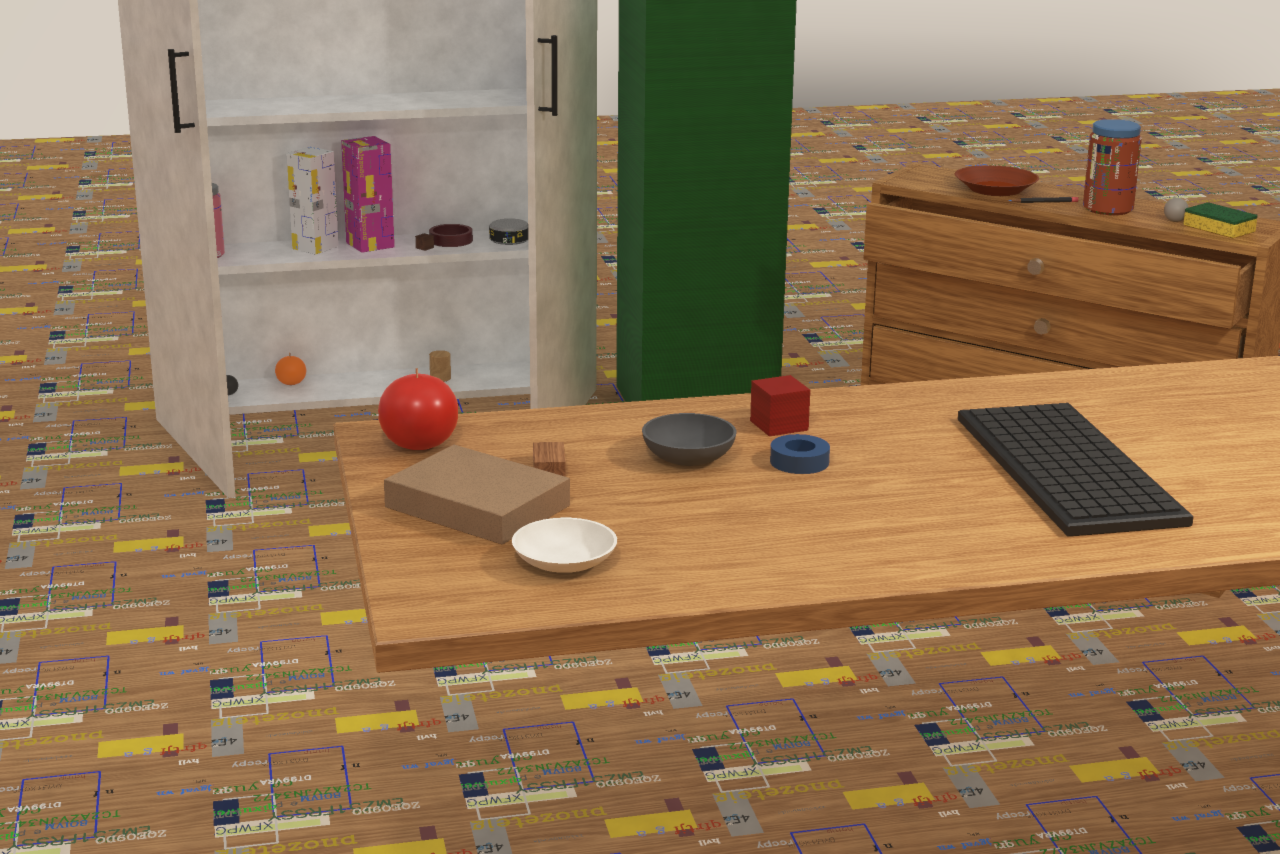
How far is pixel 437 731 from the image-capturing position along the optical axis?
9.318 ft

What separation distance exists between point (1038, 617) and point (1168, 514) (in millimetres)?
1362

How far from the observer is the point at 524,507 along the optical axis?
1829 mm

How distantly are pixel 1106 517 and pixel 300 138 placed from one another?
2.498m

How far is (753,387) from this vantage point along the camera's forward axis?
2.086 metres

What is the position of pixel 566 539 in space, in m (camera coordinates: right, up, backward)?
(-0.069, -0.106, -1.810)

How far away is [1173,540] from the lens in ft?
6.027

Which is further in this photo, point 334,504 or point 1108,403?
point 334,504

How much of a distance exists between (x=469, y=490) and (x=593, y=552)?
0.148 metres

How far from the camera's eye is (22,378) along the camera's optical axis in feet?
13.666

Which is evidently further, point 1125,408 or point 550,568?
point 1125,408

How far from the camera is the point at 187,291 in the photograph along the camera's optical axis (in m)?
3.576

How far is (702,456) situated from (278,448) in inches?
79.47

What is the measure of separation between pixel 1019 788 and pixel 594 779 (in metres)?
0.601

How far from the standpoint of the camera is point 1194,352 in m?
3.137

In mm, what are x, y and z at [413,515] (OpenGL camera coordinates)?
(-220, -86, -1868)

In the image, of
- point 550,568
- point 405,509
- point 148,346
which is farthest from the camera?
point 148,346

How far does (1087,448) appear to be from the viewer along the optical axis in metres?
2.001

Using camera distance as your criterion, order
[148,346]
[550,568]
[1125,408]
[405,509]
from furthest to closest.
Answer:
1. [148,346]
2. [1125,408]
3. [405,509]
4. [550,568]

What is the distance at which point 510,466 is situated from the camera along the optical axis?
1.907 m

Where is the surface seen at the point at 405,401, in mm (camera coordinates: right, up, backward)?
(-242, 26, -1978)

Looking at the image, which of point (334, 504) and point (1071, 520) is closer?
point (1071, 520)

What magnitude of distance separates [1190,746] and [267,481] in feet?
5.843
